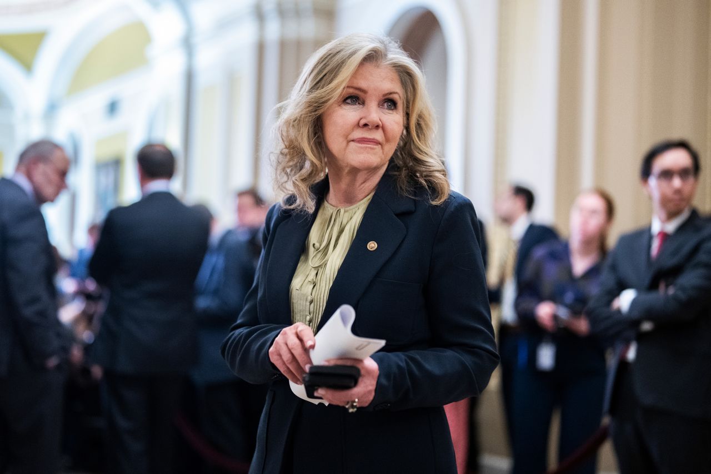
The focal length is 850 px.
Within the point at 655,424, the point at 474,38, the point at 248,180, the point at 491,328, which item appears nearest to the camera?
the point at 491,328

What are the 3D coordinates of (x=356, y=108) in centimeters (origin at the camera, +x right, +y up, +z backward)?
(0, 27, -178)

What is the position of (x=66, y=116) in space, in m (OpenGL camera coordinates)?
(-5.57, 2.33, -16.33)

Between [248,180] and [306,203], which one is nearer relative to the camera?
[306,203]

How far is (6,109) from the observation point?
17.3 meters

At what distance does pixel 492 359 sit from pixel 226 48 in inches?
346

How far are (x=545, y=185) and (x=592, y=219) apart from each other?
130 cm

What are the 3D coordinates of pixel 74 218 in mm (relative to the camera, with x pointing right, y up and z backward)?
(-5395, 358, -16281)

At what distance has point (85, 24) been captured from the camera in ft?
49.5

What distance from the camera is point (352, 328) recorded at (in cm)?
167

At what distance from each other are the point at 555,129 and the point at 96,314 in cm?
344

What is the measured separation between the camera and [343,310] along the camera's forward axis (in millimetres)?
1430

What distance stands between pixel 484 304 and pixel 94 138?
14.8 metres

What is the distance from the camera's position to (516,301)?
14.7 feet

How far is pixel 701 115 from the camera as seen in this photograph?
15.4 feet

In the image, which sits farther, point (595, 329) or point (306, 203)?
point (595, 329)

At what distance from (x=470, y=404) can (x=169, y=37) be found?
7502mm

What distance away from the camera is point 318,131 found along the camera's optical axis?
1.89 m

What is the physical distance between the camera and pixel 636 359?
11.1 feet

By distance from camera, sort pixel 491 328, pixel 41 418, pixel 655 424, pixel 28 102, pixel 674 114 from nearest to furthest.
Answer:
pixel 491 328 < pixel 655 424 < pixel 41 418 < pixel 674 114 < pixel 28 102

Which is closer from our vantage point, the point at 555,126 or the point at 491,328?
the point at 491,328

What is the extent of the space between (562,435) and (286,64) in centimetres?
586

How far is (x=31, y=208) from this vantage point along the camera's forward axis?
3812 mm
